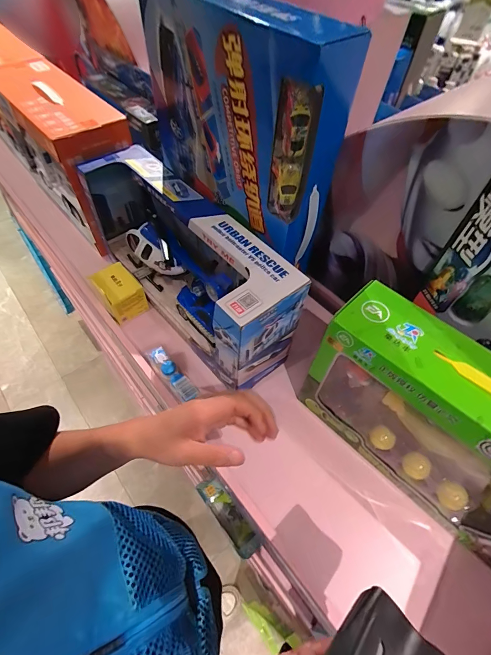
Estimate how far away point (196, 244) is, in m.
0.453
